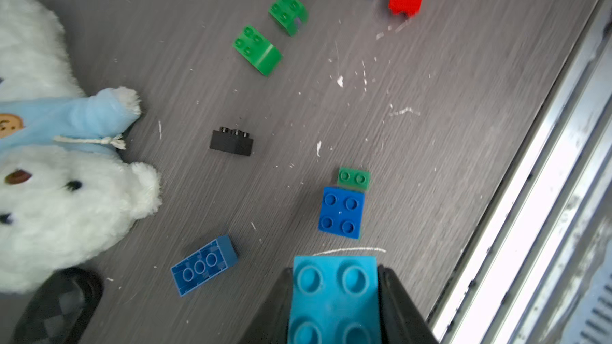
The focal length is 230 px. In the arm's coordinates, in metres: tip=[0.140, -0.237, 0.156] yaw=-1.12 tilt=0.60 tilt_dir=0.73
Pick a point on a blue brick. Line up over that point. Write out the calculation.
Blue brick: at (333, 331)
Going straight down, the gripper lands at: (333, 281)
Gap right in the image ≈ 0.004 m
Gap up in the image ≈ -0.005 m
Image right, in the arm's axes = (cos(yaw), sin(yaw)) = (cos(-1.12), sin(-1.12)) = (0.436, -0.900)
Image up, in the arm's axes = (-sin(yaw), cos(yaw)) = (0.900, 0.436)
Move = gap right · image right + gap up · image up = 0.004 · (0.436, -0.900) + (-0.005) · (0.900, 0.436) = (-0.003, -0.006) m
Target = tip + move = (0.140, -0.237) + (-0.003, -0.006) = (0.137, -0.243) m
Distance to move = √((-0.003)² + (-0.006)²) = 0.007 m
Lined up to begin with (within 0.02 m)? 0.007 < 0.02, so yes
